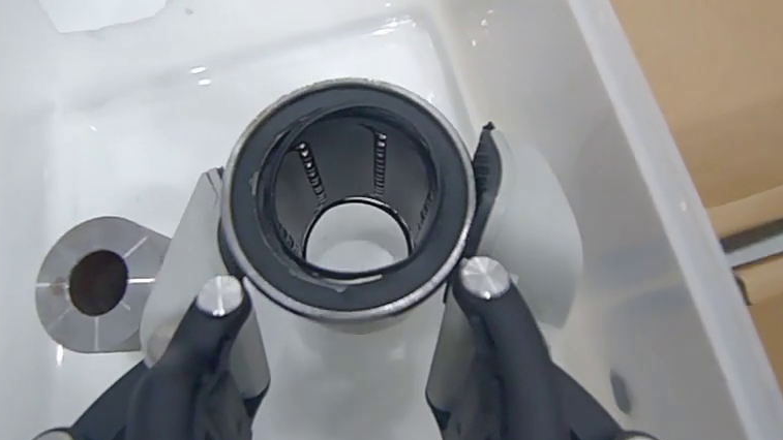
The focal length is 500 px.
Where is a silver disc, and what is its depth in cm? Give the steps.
Location: (97, 281)
Edge pixels: (76, 351), (116, 217)
Size in pixels = sqrt((116 - 76)**2 + (351 - 217)**2) = 140 px
Physical size ~ 3.7 cm
Depth = focal length * physical size / size in pixels = 500 * 3.7 / 140 = 13.2 cm
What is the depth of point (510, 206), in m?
0.100
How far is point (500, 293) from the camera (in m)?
0.087
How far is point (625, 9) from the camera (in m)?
0.202
